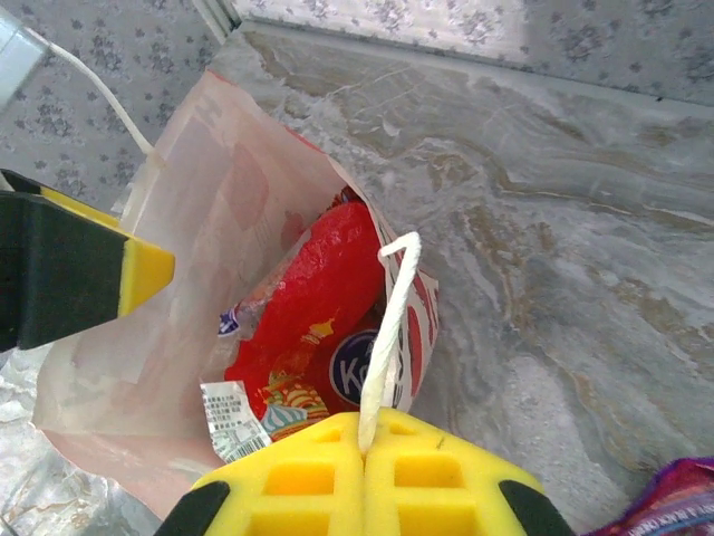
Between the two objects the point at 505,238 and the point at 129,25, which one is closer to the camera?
the point at 505,238

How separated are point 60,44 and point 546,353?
0.670 m

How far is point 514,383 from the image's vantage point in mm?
388

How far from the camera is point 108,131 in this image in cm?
63.5

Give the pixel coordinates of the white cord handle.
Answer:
[386,324]

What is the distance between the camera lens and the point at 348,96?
564 mm

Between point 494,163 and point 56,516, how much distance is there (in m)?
0.611

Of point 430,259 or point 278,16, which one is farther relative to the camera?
point 278,16

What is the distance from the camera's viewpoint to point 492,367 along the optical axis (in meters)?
0.398

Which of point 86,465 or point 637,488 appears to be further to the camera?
point 637,488

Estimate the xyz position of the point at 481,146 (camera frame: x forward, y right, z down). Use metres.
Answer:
(0.483, 0.137, -0.135)

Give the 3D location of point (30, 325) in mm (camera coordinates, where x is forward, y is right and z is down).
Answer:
(167, -127, 22)

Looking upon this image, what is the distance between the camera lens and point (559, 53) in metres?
0.475

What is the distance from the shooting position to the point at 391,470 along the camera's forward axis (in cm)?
6.8

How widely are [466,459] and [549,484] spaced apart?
34.9 centimetres

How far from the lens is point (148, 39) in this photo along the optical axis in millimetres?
636

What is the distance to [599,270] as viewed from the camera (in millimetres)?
402

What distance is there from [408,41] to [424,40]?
24 mm
